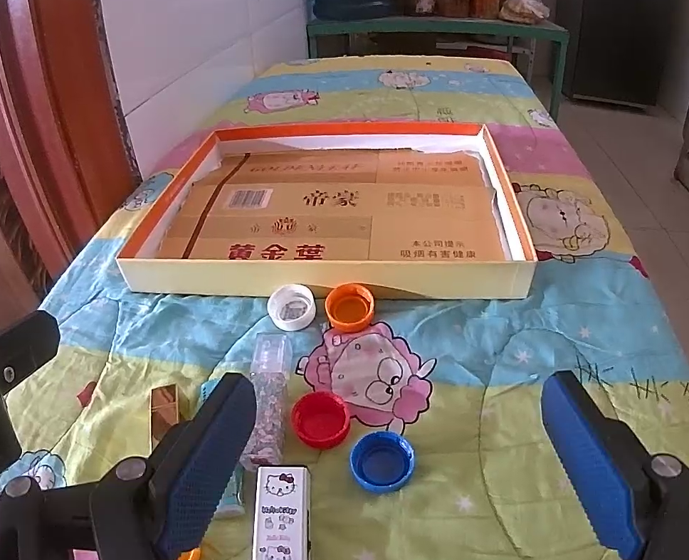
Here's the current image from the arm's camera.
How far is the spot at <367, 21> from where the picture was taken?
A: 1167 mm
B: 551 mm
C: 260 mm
A
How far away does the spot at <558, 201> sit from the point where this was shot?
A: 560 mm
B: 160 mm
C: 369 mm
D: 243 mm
C
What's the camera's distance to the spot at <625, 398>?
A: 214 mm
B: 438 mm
A
